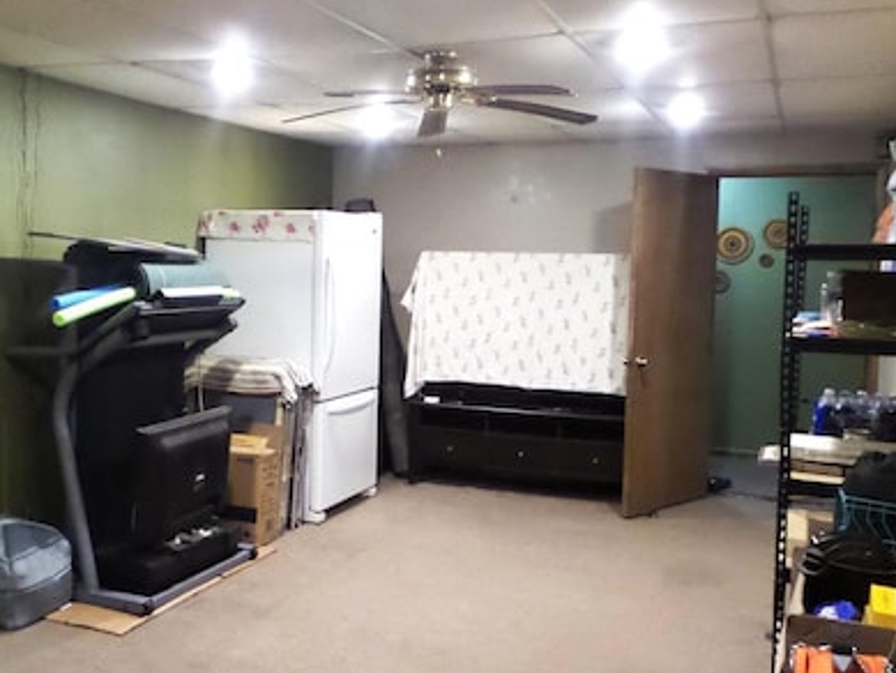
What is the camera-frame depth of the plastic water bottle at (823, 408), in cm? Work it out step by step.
Edges: (826, 387), (819, 434)
True size across the view ≈ 16.9 cm
Size in the image = √((826 - 819)² + (434 - 387)²) = 48 px
Focal length ≈ 1020 px
Distance from the camera = focal length · true size / size in the image = 1020 · 16.9 / 48 = 359.1 cm
